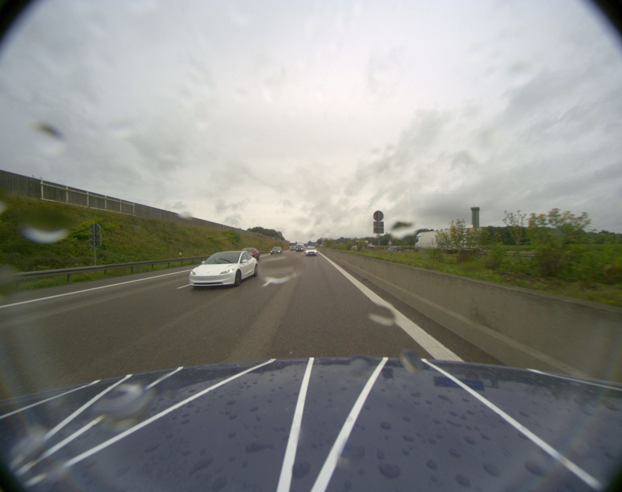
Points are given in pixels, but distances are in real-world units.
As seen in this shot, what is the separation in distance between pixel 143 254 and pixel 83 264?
21.1 feet

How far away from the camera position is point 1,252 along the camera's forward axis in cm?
1218

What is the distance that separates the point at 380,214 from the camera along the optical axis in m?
15.3

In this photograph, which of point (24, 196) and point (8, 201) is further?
point (24, 196)

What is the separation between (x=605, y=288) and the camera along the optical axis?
3.34 metres

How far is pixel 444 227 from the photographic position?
2601cm

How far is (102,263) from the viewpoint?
17.3m

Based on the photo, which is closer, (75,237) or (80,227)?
(75,237)

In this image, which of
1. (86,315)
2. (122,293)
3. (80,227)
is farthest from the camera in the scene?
(80,227)

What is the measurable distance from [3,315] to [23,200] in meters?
19.7

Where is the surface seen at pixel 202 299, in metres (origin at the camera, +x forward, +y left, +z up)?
(7.33, 3.68, -1.71)

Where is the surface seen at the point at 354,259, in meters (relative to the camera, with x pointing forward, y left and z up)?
(12.99, -2.52, -0.67)

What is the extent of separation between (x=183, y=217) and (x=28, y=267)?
3197 centimetres

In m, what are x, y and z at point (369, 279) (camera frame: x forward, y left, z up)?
(9.01, -2.38, -1.29)

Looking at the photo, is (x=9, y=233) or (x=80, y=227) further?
(x=80, y=227)

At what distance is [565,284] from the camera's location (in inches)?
149

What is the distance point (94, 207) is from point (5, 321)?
27.1 m

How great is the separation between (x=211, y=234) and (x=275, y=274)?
3879cm

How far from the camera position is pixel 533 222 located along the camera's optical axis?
399 cm

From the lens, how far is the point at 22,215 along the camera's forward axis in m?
15.7

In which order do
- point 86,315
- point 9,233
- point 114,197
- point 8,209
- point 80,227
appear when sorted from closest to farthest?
1. point 86,315
2. point 9,233
3. point 8,209
4. point 80,227
5. point 114,197

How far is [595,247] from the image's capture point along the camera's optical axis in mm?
3623

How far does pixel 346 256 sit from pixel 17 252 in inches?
807
